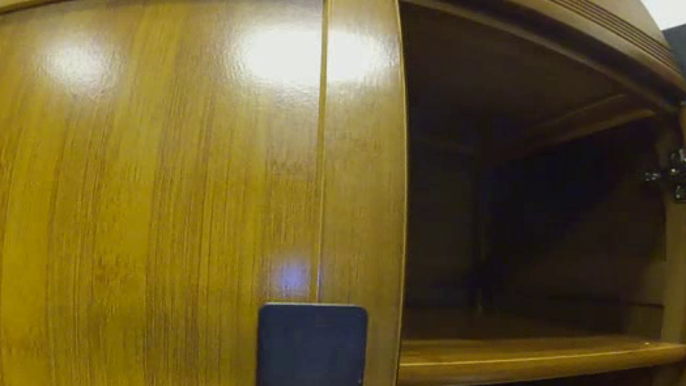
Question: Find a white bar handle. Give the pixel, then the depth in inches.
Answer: I can't find the white bar handle in this picture.

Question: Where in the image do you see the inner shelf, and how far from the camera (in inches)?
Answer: <531, 359>, 7.2 inches

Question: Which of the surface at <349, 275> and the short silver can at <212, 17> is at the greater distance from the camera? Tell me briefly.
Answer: I can't find the short silver can in this picture.

